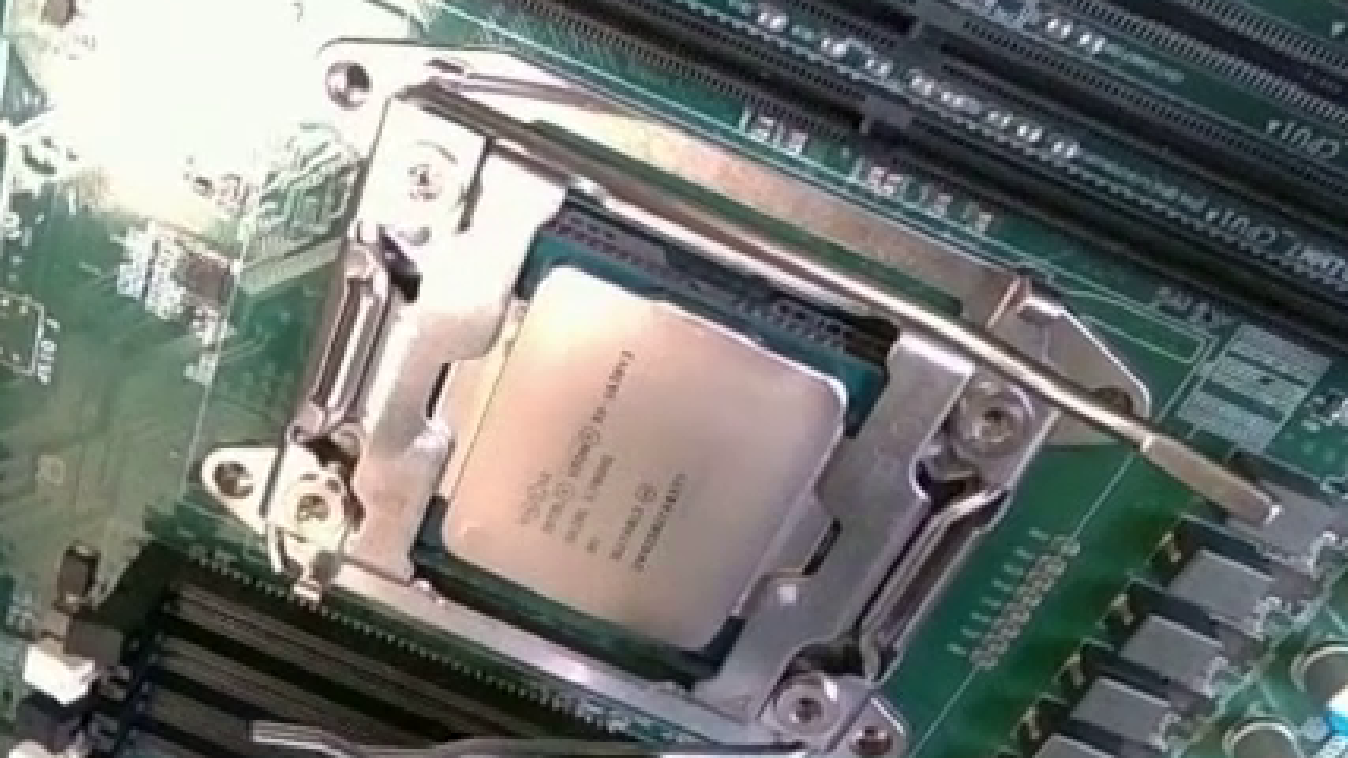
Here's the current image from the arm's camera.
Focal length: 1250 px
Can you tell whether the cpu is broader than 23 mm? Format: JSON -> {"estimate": true}
